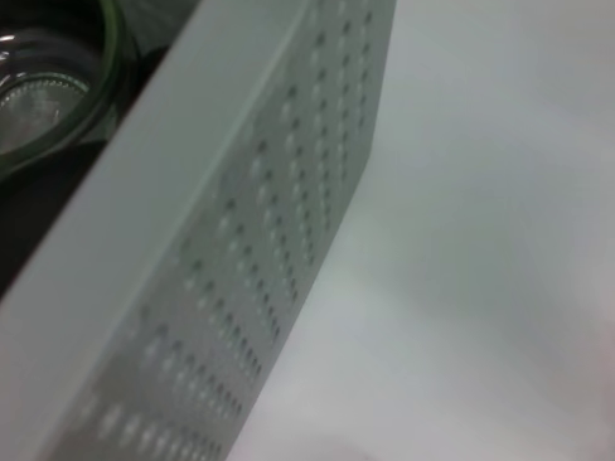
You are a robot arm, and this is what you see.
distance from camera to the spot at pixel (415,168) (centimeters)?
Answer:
24.2 centimeters.
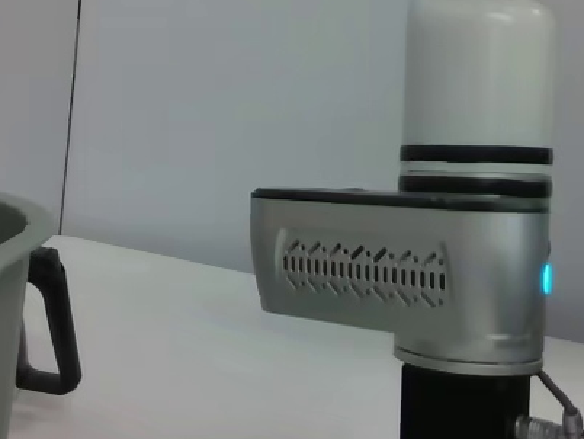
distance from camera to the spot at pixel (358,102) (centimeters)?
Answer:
87.3 centimeters.
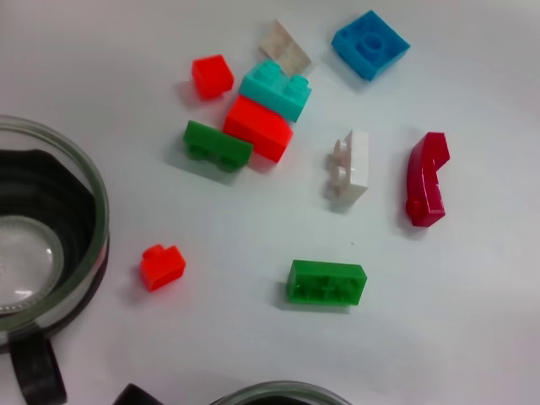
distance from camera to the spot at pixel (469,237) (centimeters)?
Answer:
25.9 centimeters.
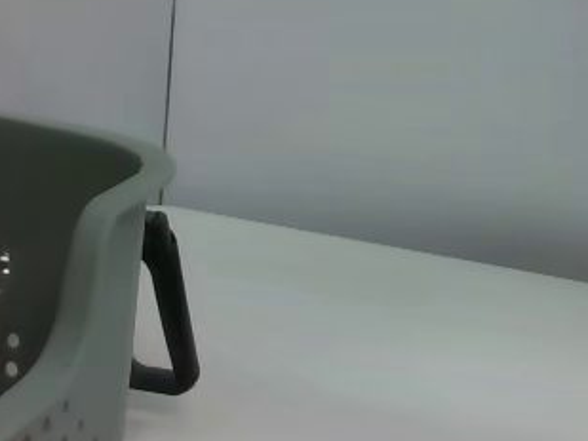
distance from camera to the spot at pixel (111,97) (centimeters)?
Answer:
85.8 centimeters.
